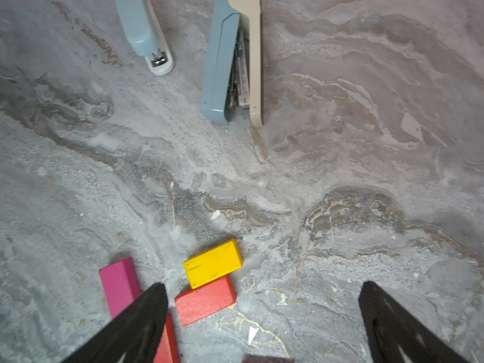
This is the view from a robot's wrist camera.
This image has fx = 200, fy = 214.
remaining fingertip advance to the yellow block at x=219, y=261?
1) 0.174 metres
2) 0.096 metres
2)
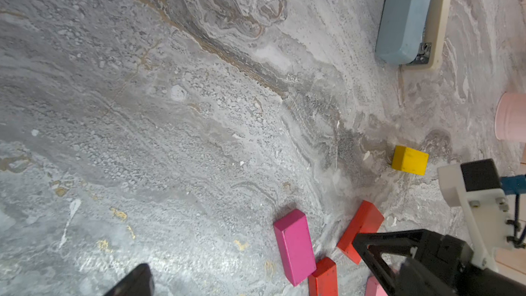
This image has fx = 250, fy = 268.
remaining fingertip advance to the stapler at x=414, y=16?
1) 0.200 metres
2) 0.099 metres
1)
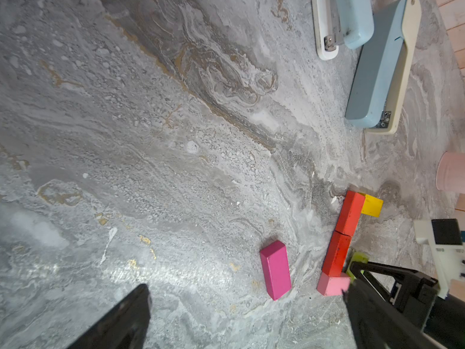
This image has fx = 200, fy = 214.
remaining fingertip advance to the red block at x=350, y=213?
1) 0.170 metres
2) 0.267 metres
1)
